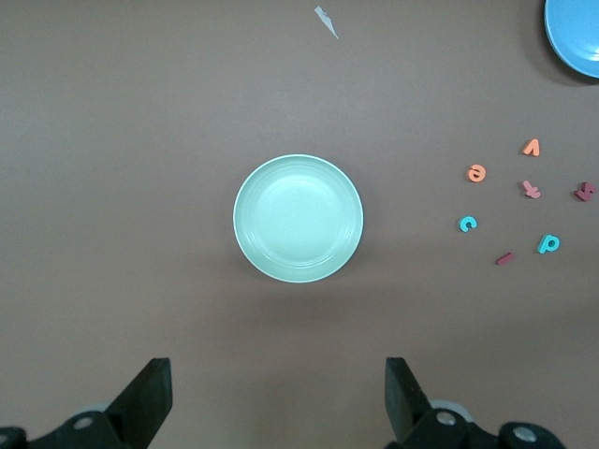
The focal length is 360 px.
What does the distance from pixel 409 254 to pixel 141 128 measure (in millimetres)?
467

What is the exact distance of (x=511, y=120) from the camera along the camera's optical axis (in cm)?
54.4

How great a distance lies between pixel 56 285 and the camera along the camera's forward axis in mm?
608

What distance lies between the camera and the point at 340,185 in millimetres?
555

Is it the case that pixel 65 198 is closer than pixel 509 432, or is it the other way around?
pixel 509 432

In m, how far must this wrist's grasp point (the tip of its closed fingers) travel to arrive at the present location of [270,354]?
0.479

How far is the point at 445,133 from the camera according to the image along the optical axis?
0.550 m

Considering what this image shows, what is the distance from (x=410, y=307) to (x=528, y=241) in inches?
8.39

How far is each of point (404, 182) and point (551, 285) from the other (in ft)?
0.971

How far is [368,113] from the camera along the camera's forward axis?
0.549m

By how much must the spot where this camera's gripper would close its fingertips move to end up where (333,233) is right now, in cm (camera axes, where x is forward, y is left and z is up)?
(41.0, -5.9, 5.5)

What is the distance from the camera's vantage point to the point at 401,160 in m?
0.559

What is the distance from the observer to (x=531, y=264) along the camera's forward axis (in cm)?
57.9

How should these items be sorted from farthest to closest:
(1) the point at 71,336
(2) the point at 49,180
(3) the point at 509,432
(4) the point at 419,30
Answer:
(1) the point at 71,336 → (2) the point at 49,180 → (4) the point at 419,30 → (3) the point at 509,432

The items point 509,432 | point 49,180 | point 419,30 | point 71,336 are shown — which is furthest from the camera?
point 71,336

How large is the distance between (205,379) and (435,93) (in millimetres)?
600

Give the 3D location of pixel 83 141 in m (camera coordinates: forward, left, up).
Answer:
(0.567, 0.345, 0.137)

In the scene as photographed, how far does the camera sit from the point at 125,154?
0.569m

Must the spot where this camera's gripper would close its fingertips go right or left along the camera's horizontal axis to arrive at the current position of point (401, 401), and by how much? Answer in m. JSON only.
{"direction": "right", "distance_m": 0.044}

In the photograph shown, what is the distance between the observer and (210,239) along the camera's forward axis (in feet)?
1.927

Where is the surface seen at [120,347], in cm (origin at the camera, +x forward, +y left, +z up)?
(62.3, 31.5, -20.6)

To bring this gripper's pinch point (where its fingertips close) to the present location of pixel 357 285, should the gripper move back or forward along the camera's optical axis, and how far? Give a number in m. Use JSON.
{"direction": "forward", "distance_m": 0.428}

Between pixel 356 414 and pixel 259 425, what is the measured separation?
171mm

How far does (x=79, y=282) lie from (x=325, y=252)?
1.368 ft

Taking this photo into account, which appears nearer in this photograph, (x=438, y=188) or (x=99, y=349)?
(x=438, y=188)

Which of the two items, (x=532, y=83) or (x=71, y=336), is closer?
(x=532, y=83)

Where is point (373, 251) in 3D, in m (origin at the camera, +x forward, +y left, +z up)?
(0.582, -0.114, -0.036)
